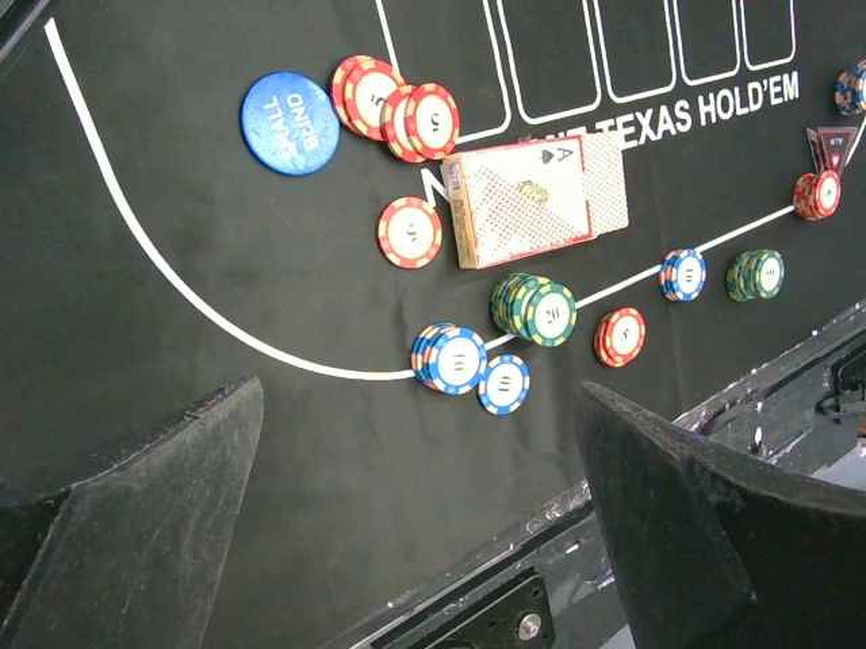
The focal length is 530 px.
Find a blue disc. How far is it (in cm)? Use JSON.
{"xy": [288, 122], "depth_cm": 26.0}
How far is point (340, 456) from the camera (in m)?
0.302
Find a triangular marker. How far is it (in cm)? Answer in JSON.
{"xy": [828, 142], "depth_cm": 48.2}
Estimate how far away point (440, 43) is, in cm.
29.7
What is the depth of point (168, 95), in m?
0.238
